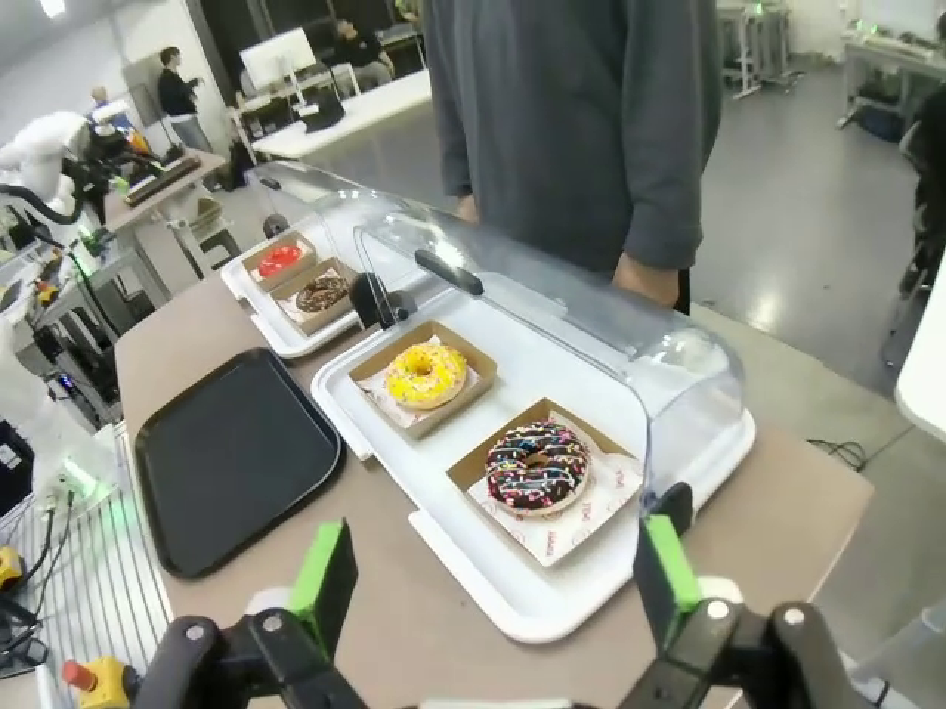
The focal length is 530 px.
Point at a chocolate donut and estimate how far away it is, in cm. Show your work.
Pixel: (537, 466)
Endpoints: (486, 471), (587, 464)
Apparent size = √((587 - 486)² + (471 - 464)²) = 101 px
Actual size ≈ 8.9 cm
Depth = focal length × actual size / apparent size = 530 × 8.9 / 101 = 46.7 cm
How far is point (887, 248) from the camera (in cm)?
176.9
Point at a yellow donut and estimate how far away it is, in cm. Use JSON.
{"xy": [424, 380], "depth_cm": 58.1}
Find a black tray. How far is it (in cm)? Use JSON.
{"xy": [238, 454], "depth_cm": 62.5}
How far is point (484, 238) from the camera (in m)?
0.472
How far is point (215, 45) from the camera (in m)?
4.453
